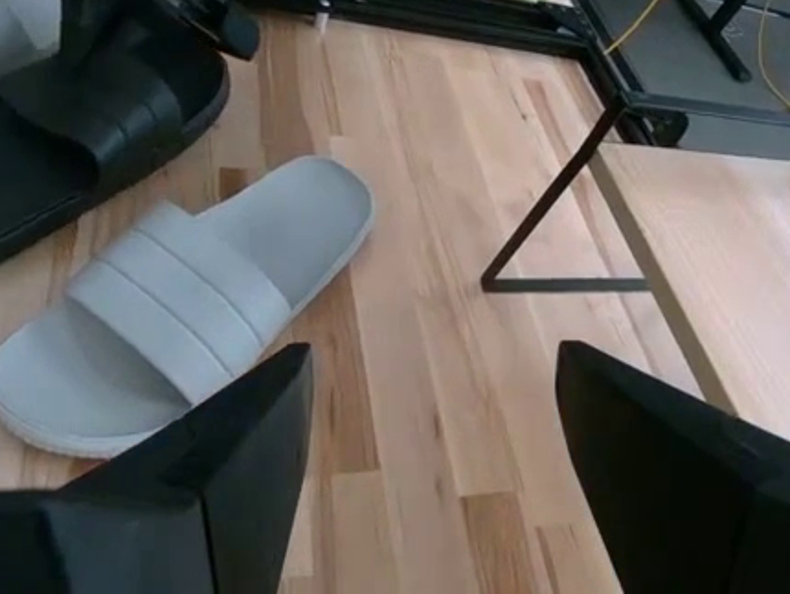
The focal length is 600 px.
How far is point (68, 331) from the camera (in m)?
0.307
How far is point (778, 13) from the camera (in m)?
3.473
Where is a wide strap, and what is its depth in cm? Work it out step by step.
Position in the image: (184, 298)
Endpoints: (138, 350), (227, 247)
Size in pixels = √((227 - 138)² + (350 - 247)²) = 136 px
Real size ≈ 6.8 cm
Depth = focal length · real size / size in pixels = 600 · 6.8 / 136 = 30.0 cm
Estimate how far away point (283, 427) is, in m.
0.084
